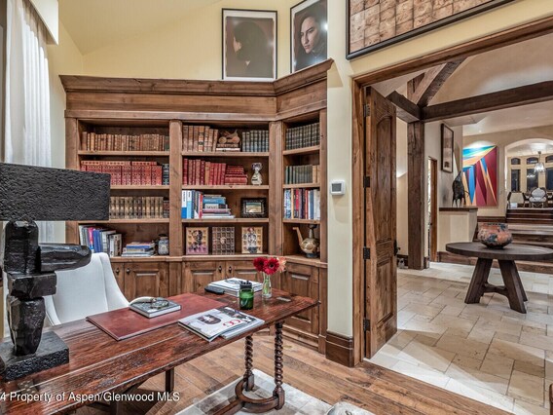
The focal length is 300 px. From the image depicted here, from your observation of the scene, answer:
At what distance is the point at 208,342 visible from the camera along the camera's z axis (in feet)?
4.46

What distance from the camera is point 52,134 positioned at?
282cm

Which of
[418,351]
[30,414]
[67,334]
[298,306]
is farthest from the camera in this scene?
[418,351]

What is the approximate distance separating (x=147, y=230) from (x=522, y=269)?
6819 millimetres

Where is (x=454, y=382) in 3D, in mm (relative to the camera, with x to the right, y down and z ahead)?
(1358, 1335, 2283)

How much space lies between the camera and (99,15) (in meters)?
3.00

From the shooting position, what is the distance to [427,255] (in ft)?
21.0

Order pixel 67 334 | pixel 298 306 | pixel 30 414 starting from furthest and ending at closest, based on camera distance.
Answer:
pixel 298 306 → pixel 67 334 → pixel 30 414

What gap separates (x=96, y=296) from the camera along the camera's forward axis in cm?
213

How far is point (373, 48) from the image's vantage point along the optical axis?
7.62ft

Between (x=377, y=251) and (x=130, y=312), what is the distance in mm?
1992

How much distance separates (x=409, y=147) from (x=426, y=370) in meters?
4.82

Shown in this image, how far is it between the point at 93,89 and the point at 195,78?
1.03m

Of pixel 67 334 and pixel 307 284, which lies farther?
pixel 307 284

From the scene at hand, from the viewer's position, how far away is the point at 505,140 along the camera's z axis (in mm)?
10597

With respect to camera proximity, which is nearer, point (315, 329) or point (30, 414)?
point (30, 414)

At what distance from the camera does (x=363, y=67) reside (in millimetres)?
2424

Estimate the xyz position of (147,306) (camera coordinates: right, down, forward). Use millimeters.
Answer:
(-742, 570, 1760)

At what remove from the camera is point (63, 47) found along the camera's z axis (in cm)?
299

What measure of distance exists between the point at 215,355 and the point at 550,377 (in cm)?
273

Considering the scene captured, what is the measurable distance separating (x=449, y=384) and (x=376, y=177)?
1.71 m

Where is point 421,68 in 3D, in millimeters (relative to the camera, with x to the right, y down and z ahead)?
(1064, -1019, 2204)

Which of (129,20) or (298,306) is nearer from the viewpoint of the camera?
(298,306)
